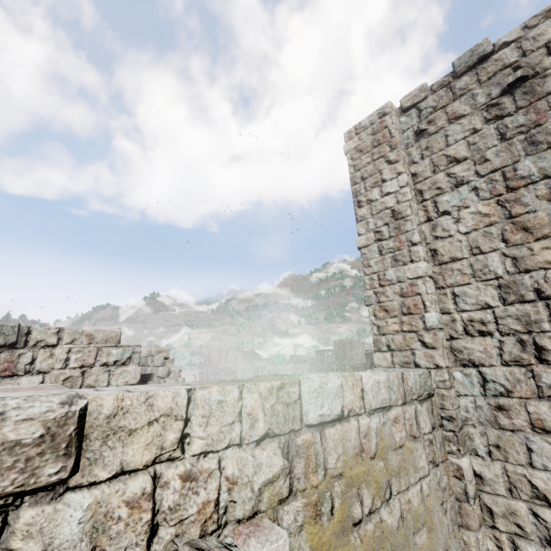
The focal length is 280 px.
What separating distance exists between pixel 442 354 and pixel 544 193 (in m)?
3.07

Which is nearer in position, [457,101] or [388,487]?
[388,487]

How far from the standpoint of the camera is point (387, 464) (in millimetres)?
3287

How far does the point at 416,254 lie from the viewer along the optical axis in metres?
5.46

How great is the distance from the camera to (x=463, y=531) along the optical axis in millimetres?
4227

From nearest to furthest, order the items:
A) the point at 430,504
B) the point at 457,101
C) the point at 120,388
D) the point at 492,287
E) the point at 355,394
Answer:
the point at 120,388 < the point at 355,394 < the point at 430,504 < the point at 492,287 < the point at 457,101

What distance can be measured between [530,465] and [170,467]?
5.25m

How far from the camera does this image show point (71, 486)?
1.40 m

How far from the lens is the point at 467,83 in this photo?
559 centimetres

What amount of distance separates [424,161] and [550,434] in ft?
17.1

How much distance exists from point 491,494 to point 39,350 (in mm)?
7594

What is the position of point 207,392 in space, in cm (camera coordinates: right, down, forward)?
(-50, 85, 200)

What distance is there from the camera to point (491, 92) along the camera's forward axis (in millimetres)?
5242

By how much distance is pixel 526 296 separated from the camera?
14.4 feet

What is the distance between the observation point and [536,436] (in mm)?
4062

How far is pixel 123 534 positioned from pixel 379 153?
730 centimetres

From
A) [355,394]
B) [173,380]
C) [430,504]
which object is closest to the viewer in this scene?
[355,394]

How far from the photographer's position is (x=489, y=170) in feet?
16.5

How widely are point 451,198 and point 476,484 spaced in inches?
197

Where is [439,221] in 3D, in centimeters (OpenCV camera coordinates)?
(330, -108, 555)

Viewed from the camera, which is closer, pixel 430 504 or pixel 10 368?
pixel 430 504

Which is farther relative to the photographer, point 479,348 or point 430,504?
point 479,348

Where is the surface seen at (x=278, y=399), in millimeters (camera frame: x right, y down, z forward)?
(27, 1096, 2428)
